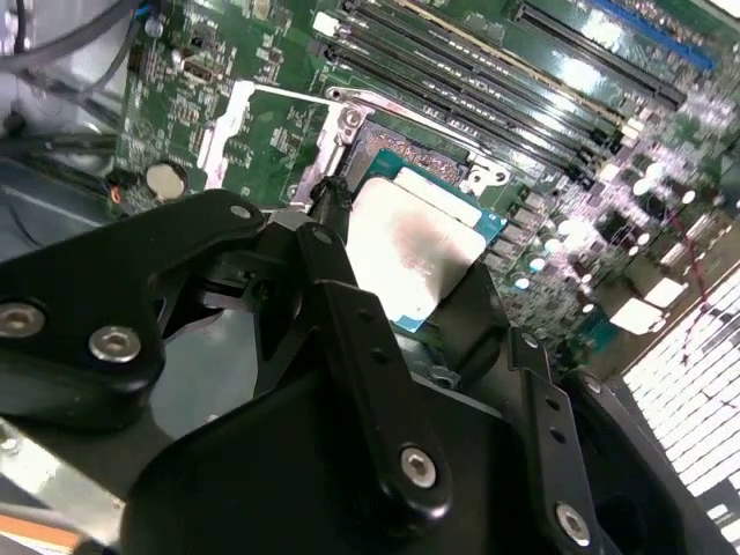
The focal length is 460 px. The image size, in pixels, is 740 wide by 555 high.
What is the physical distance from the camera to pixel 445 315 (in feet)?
0.50

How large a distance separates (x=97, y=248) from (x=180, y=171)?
187mm

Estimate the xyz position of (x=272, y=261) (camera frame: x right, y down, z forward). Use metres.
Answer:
(-0.022, -0.003, 0.103)

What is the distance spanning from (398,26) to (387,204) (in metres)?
0.11

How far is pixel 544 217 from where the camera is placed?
0.25 metres

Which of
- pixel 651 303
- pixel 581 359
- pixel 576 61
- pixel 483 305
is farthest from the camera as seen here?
pixel 581 359

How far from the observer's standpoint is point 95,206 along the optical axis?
10.59 inches

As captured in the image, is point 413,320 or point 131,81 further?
point 131,81

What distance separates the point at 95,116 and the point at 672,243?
1.050ft

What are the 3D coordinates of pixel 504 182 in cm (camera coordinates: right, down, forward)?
(7.2, -4.8, 24.1)

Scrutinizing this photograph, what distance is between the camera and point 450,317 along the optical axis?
14.8cm

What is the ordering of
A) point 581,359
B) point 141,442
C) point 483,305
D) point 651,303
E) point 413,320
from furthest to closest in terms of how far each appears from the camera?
point 581,359
point 651,303
point 413,320
point 483,305
point 141,442

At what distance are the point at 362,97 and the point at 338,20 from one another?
0.121ft

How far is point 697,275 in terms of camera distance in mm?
240

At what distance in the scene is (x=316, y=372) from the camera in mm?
79

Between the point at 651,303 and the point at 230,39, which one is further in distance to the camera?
the point at 651,303

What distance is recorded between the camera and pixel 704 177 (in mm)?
236

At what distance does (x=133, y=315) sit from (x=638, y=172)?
24.8cm

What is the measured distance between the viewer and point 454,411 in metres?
0.09

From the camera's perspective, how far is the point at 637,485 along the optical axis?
89 millimetres

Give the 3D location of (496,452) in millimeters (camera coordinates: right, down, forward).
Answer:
(23, 32, 81)

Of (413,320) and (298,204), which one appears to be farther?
(298,204)

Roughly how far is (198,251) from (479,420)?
0.06 m
